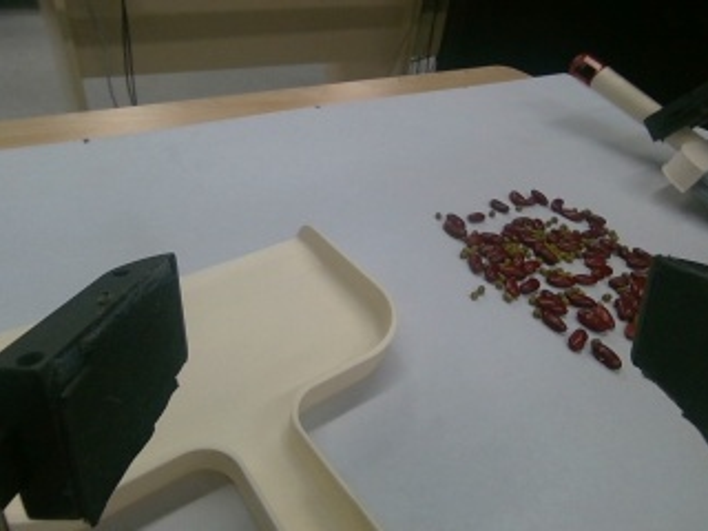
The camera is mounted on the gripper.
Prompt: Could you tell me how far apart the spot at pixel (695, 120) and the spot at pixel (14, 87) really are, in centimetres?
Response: 246.9

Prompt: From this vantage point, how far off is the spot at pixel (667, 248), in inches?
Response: 12.9

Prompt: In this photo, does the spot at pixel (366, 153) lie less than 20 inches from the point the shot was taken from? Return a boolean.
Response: true

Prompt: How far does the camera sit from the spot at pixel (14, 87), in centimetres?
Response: 203.8

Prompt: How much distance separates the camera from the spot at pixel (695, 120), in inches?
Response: 15.5

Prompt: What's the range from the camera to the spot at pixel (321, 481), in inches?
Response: 6.5

